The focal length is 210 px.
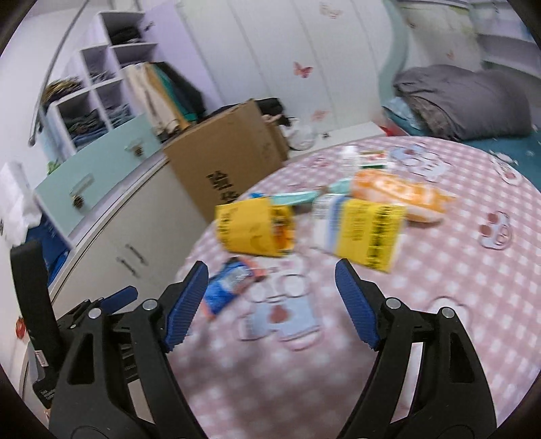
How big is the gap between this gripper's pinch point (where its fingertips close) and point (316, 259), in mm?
98

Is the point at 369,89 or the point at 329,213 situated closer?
the point at 329,213

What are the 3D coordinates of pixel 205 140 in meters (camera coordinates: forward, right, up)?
(0.842, -0.288, 0.291)

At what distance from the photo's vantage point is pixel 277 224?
23.8cm

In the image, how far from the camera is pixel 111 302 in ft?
0.521

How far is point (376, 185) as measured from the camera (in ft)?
0.651

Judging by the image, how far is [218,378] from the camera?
137 millimetres

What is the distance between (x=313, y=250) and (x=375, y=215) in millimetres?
84

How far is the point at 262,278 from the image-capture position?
8.75 inches

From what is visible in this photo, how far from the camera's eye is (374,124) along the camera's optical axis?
1232 millimetres

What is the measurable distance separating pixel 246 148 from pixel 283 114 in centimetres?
70.3

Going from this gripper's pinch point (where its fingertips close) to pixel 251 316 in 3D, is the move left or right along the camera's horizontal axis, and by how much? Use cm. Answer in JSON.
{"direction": "left", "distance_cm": 2.2}

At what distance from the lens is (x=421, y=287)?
0.136 m

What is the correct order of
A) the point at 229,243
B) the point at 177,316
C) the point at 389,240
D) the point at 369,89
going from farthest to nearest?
1. the point at 369,89
2. the point at 229,243
3. the point at 389,240
4. the point at 177,316

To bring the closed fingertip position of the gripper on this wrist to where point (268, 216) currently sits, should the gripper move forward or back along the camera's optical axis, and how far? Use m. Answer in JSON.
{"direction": "forward", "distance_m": 0.093}

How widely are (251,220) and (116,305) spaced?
189 millimetres

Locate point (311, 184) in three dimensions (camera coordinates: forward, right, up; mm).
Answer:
(337, 65, 39)

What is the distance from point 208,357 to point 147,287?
0.730m

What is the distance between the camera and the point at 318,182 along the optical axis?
331mm

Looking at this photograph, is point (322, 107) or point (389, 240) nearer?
point (389, 240)

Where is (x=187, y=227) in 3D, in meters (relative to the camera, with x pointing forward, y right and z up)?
(1.019, -0.435, -0.101)

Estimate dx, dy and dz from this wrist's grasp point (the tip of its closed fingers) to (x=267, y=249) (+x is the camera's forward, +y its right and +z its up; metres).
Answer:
(0.104, -0.006, -0.010)

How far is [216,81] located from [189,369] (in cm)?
158.6

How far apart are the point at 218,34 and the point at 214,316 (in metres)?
1.606

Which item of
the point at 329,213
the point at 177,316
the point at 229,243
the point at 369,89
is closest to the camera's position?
the point at 177,316

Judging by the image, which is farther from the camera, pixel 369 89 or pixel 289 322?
pixel 369 89

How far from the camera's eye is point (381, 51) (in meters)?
0.952
